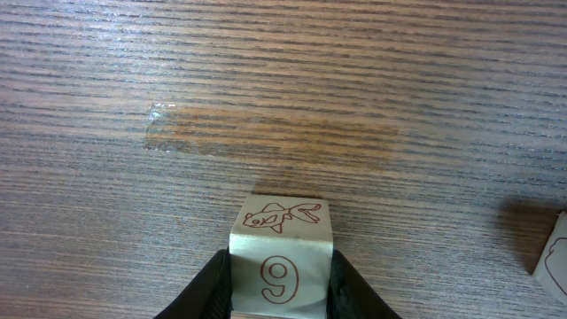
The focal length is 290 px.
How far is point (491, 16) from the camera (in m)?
0.09
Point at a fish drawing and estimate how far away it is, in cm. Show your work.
Position in the image: (270, 218)
Edge pixels: (245, 217), (319, 219)
Size in pixels = sqrt((319 - 245)^2 + (219 - 217)^2) = 74 px
Actual size: about 2.4 cm
Distance from the camera = focal length * actual size / size in pixels = 290 * 2.4 / 74 = 9.4 cm
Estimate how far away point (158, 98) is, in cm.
10.5
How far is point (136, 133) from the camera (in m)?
0.11
